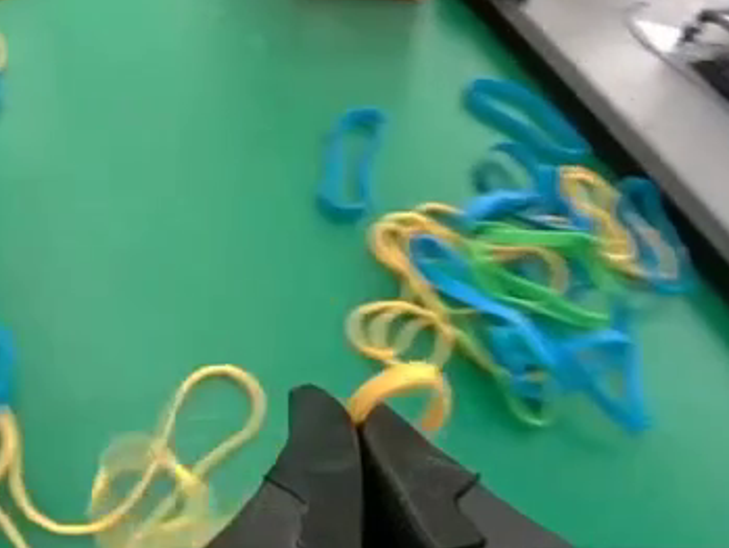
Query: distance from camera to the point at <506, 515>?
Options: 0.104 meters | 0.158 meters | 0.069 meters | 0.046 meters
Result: 0.069 meters
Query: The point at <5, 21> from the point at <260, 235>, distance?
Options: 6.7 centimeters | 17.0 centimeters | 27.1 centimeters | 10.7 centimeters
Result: 17.0 centimeters
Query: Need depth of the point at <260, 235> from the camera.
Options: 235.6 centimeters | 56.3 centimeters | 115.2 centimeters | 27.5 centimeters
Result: 27.5 centimeters
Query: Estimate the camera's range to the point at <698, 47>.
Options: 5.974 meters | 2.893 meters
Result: 2.893 meters
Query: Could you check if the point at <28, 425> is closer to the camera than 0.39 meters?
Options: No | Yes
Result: Yes
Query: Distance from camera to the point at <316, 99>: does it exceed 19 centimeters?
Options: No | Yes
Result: Yes
